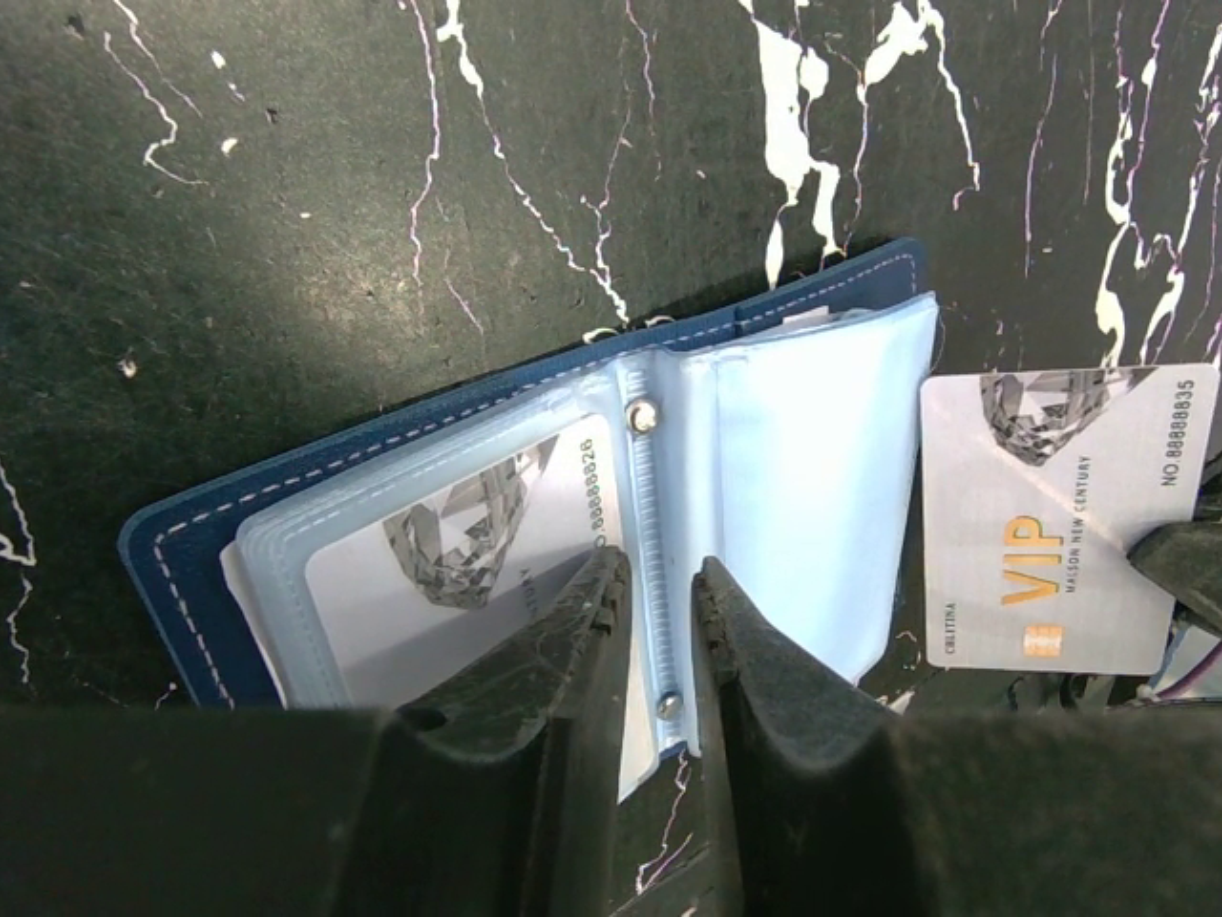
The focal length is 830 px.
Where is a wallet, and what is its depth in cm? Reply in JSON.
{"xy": [709, 438], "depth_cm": 14.4}
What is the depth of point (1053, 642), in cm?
19.4
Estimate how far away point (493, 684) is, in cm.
8.5
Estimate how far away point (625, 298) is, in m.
0.142
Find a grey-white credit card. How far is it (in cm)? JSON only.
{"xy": [1062, 453], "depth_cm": 16.8}
